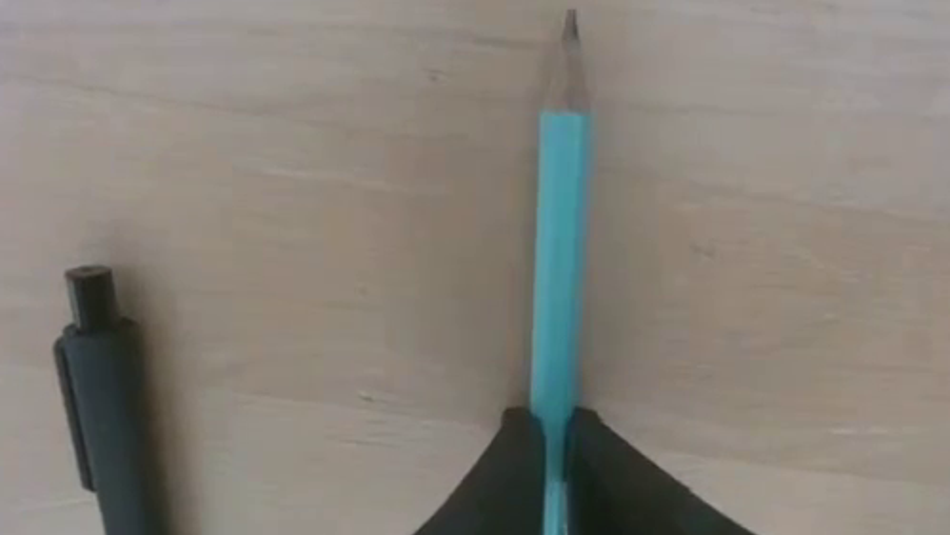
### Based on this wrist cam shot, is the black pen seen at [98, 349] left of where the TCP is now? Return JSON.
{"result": true}

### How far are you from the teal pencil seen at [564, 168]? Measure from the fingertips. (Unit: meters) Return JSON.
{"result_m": 0.047}

